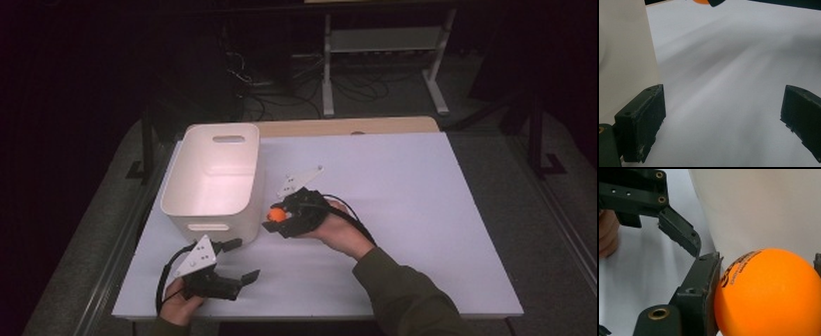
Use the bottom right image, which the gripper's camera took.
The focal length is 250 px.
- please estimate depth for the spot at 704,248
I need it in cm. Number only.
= 25.2
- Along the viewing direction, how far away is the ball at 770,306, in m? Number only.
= 0.063
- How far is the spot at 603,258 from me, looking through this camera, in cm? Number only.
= 26.7
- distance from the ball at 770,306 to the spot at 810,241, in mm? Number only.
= 115
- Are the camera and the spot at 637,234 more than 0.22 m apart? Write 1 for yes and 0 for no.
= 1
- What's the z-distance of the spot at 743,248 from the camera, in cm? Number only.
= 16.3
